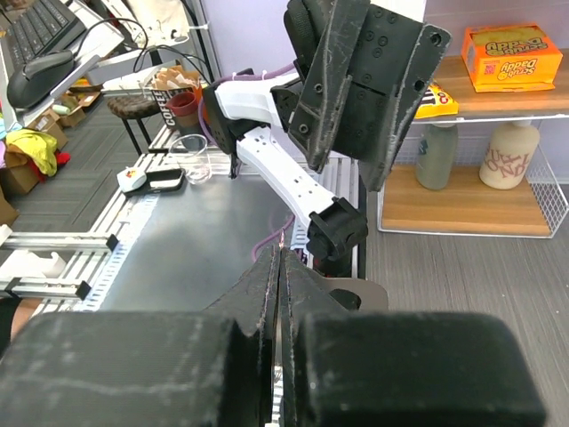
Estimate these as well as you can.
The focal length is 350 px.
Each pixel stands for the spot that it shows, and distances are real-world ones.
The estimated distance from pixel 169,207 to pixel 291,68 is 48.2 centimeters.
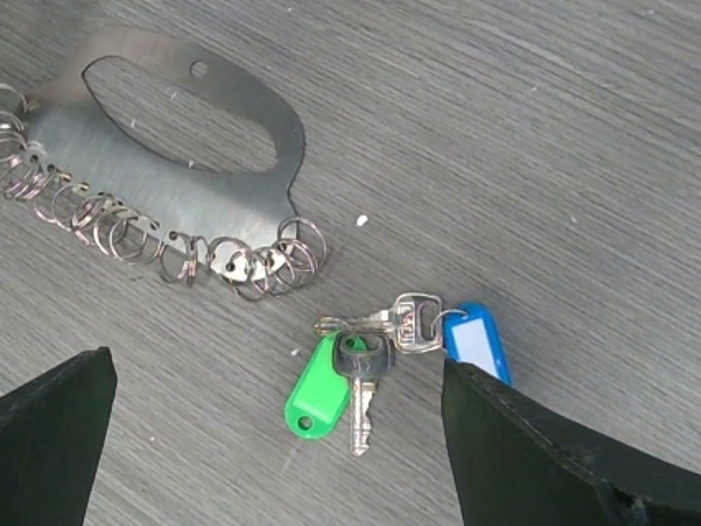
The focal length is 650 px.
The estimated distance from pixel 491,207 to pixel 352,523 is 14.0 centimeters.
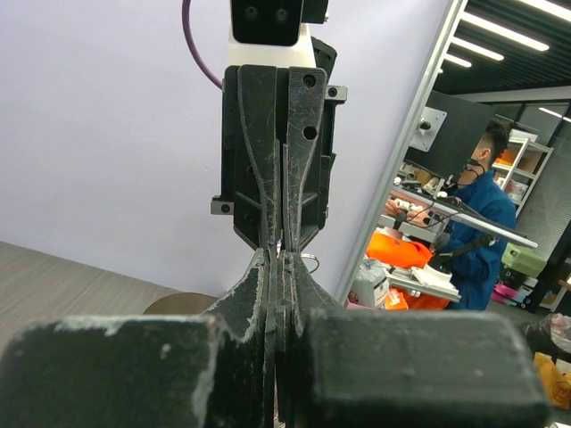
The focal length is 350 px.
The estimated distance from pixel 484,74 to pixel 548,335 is 364.2 centimeters.
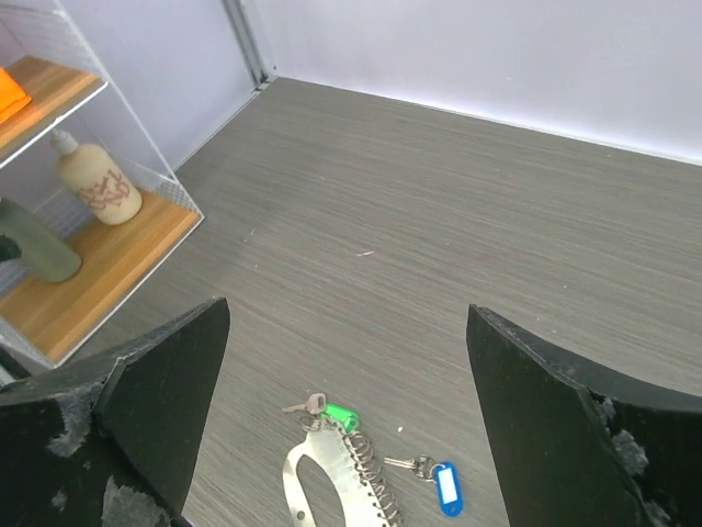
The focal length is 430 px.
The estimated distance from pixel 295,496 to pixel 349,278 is 26.5 centimeters.
